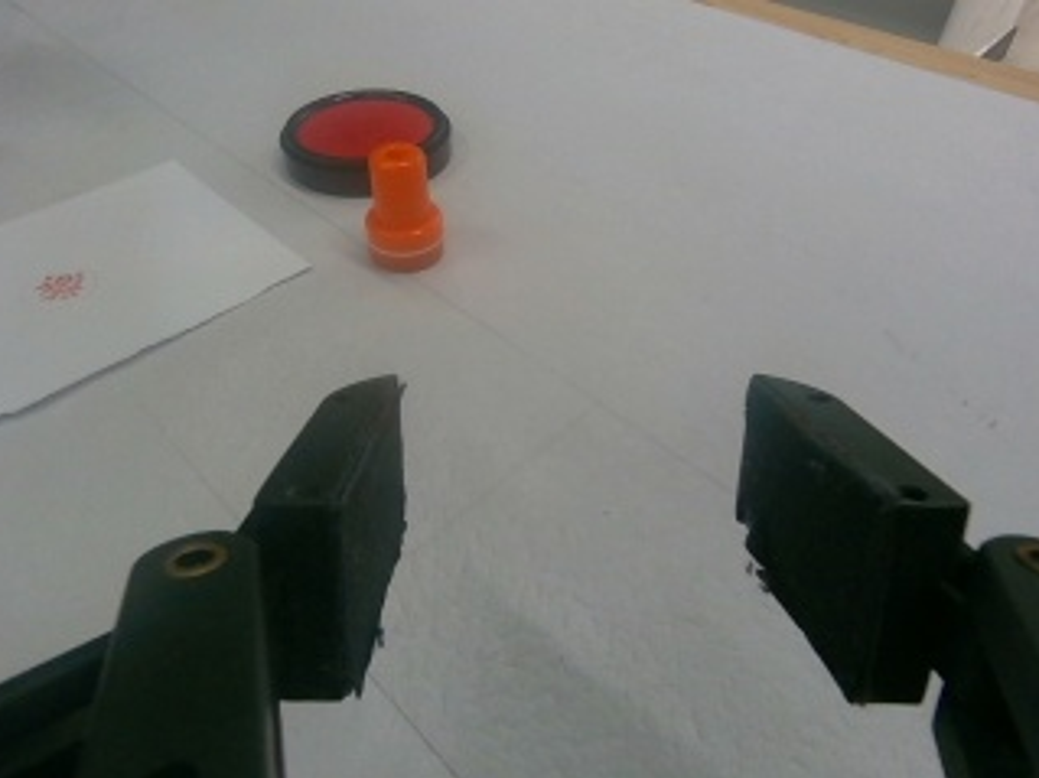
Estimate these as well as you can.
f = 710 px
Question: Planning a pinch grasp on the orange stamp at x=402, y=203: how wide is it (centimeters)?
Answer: 2.2 cm

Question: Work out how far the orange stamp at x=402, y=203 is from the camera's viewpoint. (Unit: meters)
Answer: Close to 0.227 m.

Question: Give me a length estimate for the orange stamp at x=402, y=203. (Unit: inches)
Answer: close to 1.6 in

